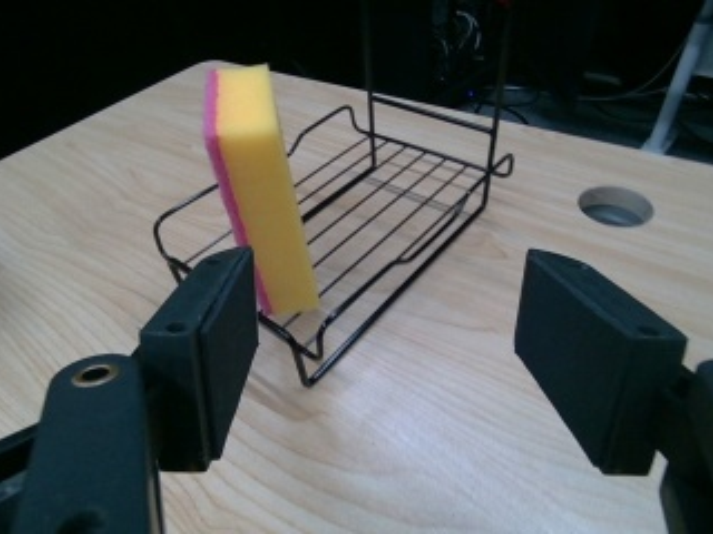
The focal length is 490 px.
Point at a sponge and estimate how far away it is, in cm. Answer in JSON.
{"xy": [261, 176], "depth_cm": 19.8}
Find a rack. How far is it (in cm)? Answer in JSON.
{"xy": [413, 190], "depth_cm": 39.2}
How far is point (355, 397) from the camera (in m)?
0.26
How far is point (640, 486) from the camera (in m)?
0.21
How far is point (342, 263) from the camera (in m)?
0.34
